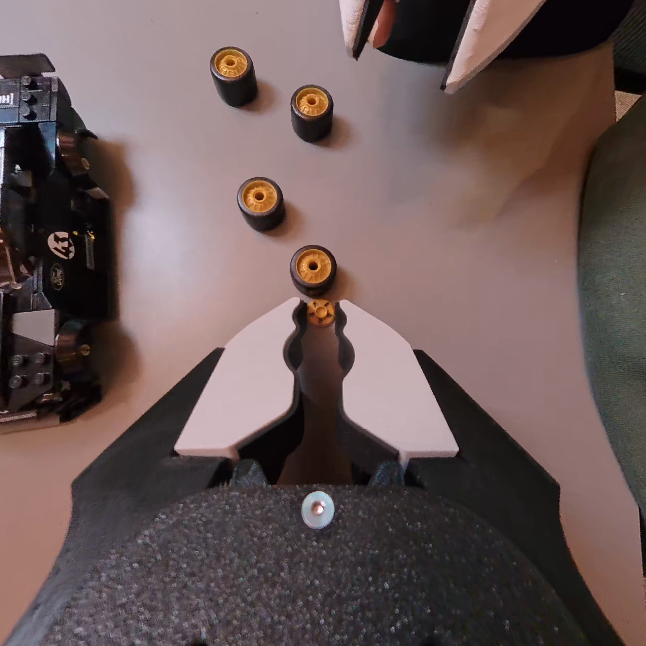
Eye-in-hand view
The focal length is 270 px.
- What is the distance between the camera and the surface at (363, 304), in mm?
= 148
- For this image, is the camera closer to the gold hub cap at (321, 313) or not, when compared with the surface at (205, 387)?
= No.
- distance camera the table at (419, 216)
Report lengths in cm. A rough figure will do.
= 16
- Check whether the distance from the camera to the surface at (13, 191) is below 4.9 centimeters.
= No.
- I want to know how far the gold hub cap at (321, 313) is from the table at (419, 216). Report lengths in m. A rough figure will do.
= 0.08
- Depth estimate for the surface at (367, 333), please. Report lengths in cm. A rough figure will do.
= 10
